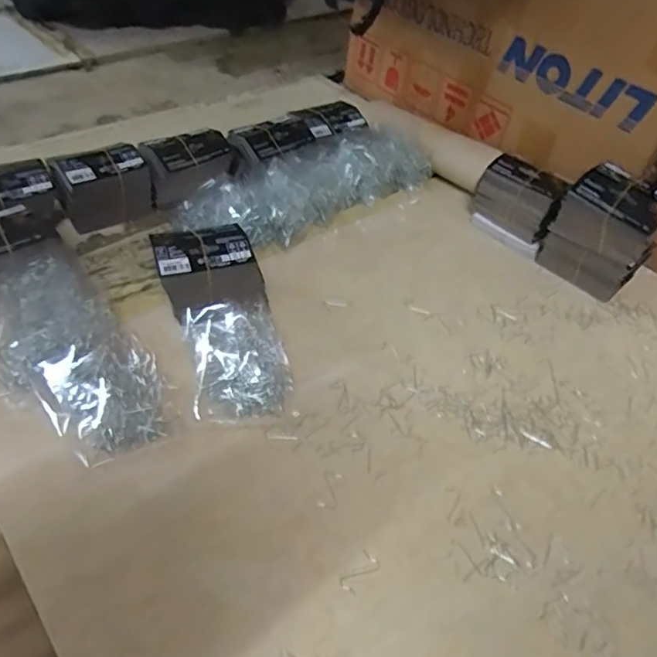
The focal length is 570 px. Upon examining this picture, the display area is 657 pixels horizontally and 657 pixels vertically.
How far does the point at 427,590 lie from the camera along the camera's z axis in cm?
44.0

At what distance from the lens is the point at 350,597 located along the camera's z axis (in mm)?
429

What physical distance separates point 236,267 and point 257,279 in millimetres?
26

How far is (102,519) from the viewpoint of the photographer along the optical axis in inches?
17.37

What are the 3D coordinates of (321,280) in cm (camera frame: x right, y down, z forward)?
(-0.9, -5.8, 66.9)

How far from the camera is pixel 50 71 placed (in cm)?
96.4

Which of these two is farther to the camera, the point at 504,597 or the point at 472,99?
the point at 472,99

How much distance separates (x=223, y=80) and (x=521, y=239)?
617 mm

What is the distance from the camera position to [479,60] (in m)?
0.843

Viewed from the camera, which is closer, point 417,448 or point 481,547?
point 481,547

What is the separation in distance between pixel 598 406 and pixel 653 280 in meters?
0.254

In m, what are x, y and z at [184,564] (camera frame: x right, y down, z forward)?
(-0.108, 0.175, 0.426)

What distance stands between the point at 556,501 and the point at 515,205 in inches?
15.13

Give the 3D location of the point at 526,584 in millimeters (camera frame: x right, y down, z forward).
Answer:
(153, 198, 457)

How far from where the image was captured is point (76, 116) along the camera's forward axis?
2.983 feet

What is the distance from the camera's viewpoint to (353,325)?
24.76 inches

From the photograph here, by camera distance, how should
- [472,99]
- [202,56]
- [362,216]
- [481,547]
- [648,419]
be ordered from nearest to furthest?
[481,547], [648,419], [362,216], [472,99], [202,56]

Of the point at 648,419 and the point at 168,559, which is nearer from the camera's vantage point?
the point at 168,559

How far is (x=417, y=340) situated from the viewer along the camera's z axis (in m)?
0.618

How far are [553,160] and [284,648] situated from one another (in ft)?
2.300

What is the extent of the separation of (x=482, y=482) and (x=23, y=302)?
45.0 cm

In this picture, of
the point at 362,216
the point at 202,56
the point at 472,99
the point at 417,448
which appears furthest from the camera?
the point at 202,56

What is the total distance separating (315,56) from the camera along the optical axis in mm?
1152
